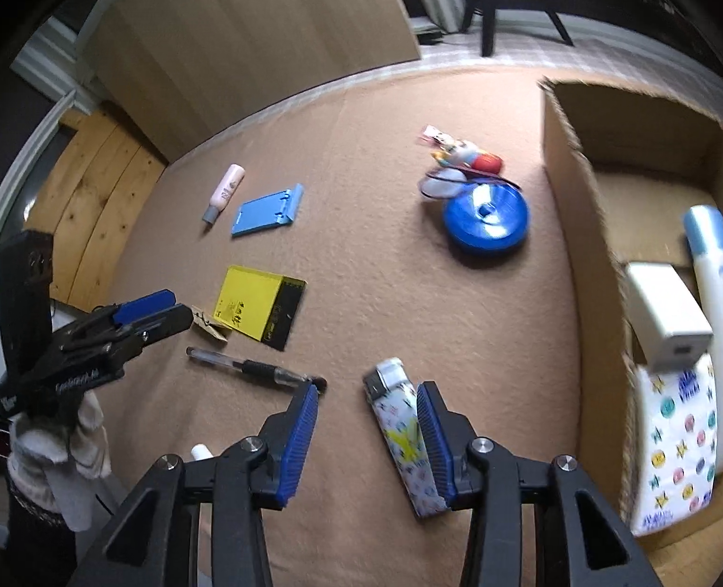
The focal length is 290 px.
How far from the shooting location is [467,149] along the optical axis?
0.162 metres

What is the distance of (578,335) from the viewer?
11.6 cm

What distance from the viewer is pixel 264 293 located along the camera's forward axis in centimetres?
21.2

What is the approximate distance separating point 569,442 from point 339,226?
0.644 ft

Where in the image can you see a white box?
(665, 312)

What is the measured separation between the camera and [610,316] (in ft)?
0.242

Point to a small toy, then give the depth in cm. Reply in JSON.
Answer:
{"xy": [463, 152], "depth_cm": 16.2}

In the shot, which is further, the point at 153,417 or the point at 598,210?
the point at 153,417

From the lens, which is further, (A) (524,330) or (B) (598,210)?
(A) (524,330)

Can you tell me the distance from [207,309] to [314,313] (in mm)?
122

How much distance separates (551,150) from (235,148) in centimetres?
38.0

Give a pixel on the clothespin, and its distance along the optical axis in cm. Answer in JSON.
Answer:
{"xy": [208, 327], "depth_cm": 22.1}

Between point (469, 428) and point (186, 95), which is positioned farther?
point (186, 95)

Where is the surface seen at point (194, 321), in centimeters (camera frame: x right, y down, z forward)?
(-15.8, 2.4, 24.2)

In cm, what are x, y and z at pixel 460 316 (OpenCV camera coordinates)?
(5.2, 1.2, 14.7)

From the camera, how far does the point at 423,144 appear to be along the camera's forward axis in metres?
0.203

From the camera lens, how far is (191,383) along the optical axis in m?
0.218

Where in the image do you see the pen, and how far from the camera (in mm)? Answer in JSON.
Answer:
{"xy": [252, 364], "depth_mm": 183}

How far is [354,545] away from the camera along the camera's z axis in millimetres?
120

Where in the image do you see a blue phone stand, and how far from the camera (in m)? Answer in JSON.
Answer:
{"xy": [265, 211], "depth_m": 0.244}

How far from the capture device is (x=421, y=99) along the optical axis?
0.228 m

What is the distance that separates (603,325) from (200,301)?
0.297 metres

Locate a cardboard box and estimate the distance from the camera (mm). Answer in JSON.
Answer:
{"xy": [582, 185], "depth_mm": 89}
